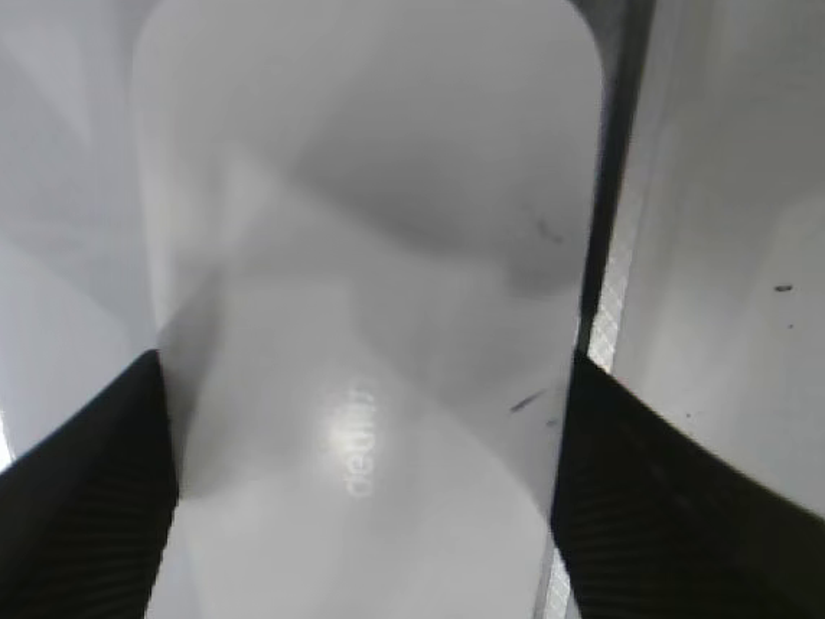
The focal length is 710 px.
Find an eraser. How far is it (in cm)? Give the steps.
Position in the image: (364, 215)
Edge pixels: (153, 292), (579, 292)
Apparent size = 579 − 153 = 426 px
Actual size ≈ 6.3 cm
Distance = focal length × actual size / apparent size = 710 × 6.3 / 426 = 10.5 cm
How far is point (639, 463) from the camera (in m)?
0.083
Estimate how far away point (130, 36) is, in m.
0.112
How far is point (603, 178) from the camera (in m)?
0.128
